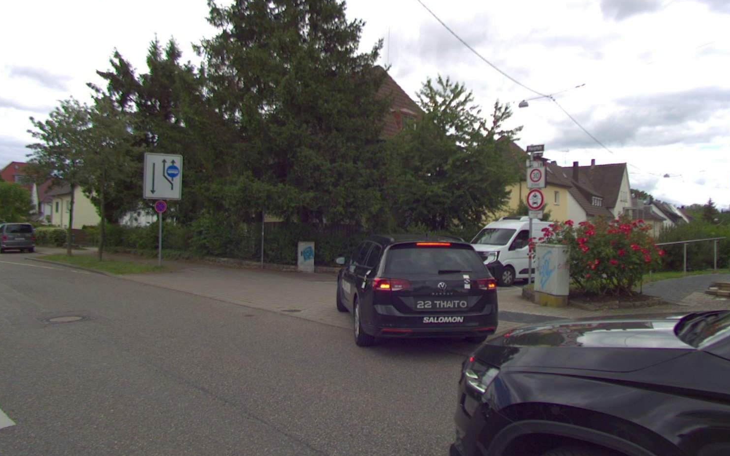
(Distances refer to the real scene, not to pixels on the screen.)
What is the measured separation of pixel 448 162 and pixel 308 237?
27.6 feet

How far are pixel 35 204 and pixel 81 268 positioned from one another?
6909 cm

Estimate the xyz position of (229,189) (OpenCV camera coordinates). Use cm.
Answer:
(-487, -134, 1762)

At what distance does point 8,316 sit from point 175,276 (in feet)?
24.6

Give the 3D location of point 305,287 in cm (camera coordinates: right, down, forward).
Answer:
(-160, 157, 1329)

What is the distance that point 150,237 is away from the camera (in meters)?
24.9

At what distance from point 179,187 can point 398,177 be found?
8239 millimetres

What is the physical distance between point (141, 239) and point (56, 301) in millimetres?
17926

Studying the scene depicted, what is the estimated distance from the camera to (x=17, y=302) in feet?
31.2

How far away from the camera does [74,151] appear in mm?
20451

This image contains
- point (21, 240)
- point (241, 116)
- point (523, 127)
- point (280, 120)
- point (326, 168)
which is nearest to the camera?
point (326, 168)

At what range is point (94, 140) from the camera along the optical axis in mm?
20661

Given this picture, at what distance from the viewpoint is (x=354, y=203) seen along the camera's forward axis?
17.8 metres

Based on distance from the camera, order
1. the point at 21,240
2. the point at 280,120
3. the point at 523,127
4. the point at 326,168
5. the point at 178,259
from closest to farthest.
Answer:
1. the point at 326,168
2. the point at 280,120
3. the point at 178,259
4. the point at 523,127
5. the point at 21,240

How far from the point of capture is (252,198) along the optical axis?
687 inches

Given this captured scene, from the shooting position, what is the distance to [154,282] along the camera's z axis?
1361 cm

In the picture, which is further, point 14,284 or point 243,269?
point 243,269

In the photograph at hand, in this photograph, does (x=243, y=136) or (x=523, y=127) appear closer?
(x=243, y=136)

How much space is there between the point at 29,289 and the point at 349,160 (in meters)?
10.2

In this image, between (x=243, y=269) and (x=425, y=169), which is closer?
(x=243, y=269)

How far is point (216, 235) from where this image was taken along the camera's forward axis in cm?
1973

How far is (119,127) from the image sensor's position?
2000 centimetres

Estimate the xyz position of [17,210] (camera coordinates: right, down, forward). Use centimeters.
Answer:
(-5187, -259, 7416)
